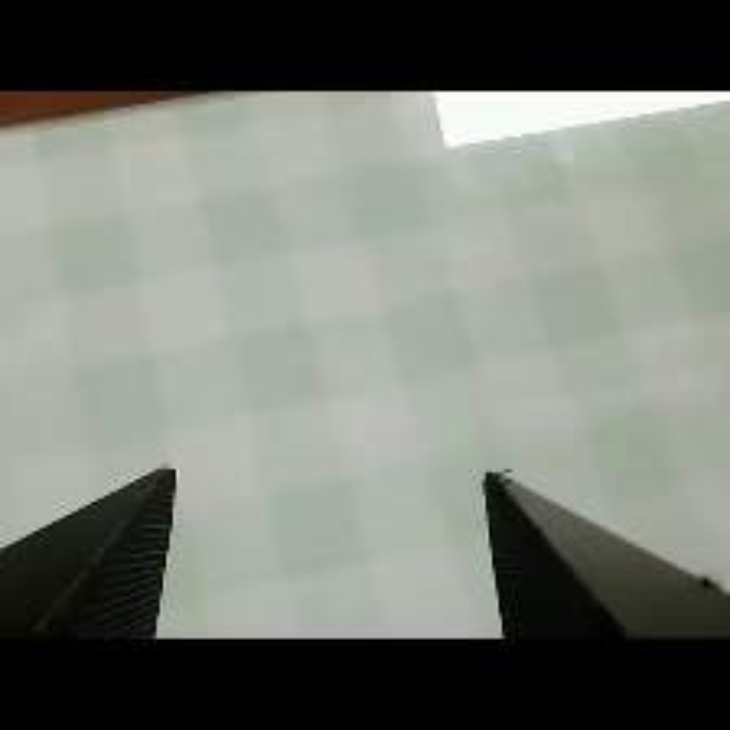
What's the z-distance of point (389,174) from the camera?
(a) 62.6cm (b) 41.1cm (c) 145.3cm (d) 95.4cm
(b) 41.1cm
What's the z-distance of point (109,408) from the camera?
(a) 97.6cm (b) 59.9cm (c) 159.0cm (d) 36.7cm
(d) 36.7cm
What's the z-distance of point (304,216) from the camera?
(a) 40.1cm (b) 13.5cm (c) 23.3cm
(a) 40.1cm
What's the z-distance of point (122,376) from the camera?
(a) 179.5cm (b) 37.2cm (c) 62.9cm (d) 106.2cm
(b) 37.2cm
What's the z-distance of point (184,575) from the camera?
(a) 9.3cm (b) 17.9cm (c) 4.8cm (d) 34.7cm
(d) 34.7cm
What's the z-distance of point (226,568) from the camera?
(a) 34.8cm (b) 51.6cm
(a) 34.8cm
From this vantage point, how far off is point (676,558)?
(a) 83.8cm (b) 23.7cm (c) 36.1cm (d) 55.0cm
(c) 36.1cm
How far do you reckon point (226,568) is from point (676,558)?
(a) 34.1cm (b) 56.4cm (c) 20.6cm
(c) 20.6cm
